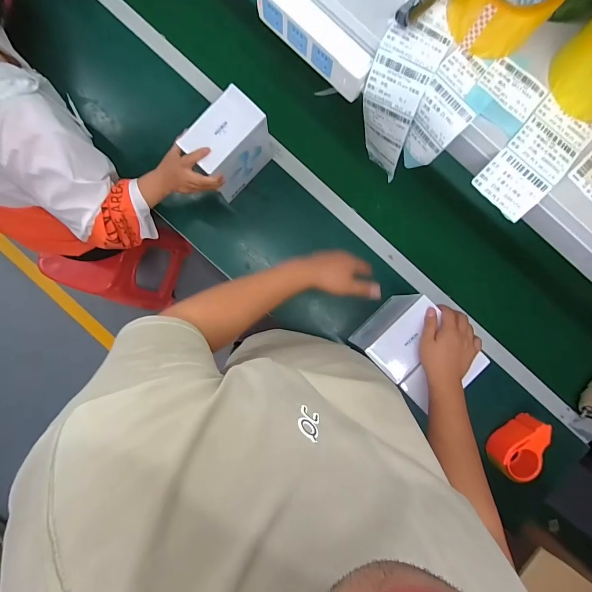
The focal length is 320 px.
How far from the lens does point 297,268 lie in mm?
527

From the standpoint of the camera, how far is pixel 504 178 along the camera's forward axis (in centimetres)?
37.8

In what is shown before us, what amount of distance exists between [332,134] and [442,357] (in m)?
0.58

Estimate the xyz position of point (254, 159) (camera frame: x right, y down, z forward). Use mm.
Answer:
(-96, -319, 760)

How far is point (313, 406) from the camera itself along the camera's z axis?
295mm

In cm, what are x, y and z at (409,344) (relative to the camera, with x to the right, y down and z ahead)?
(22.0, 9.5, 63.2)

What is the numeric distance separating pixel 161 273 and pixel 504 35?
1448mm

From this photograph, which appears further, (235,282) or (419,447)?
(235,282)

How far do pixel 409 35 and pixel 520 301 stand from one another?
0.73 meters

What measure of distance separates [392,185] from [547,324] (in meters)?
0.54

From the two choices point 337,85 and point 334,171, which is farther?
point 334,171

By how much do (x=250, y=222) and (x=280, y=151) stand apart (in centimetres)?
19.7

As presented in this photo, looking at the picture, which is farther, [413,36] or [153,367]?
[413,36]

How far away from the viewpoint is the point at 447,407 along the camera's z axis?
55.0 cm

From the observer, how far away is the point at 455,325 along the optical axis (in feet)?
1.99

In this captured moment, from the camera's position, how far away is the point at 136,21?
830 mm

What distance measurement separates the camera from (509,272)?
0.84 m

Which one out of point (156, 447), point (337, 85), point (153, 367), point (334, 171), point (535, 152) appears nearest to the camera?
point (156, 447)

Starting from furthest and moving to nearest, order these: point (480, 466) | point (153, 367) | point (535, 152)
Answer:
point (480, 466) > point (535, 152) > point (153, 367)

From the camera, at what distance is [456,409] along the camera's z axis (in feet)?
1.80

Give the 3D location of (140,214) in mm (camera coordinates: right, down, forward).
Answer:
(-347, -181, 725)

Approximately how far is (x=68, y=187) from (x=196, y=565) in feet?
2.38

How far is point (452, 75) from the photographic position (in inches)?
14.42
